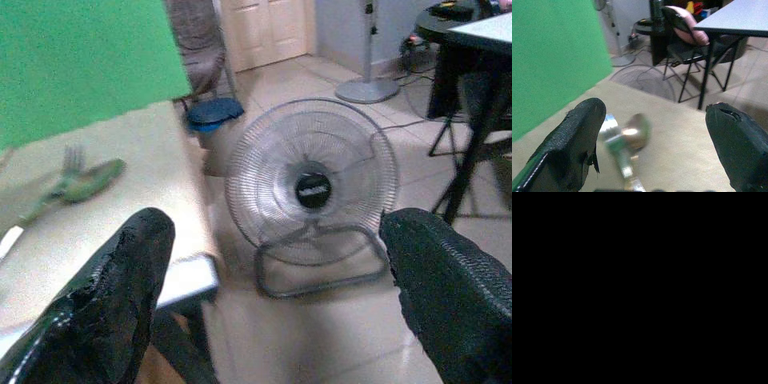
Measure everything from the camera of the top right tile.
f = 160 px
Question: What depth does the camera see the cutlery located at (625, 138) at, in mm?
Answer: Around 230 mm

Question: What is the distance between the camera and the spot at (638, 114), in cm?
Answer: Around 26.5 cm

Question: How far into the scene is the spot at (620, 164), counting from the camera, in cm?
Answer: Around 21.0 cm

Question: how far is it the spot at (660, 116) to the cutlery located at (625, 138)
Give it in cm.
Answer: Around 7.3 cm

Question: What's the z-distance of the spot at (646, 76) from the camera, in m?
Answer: Around 0.824 m

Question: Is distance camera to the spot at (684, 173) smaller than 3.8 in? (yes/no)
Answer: No

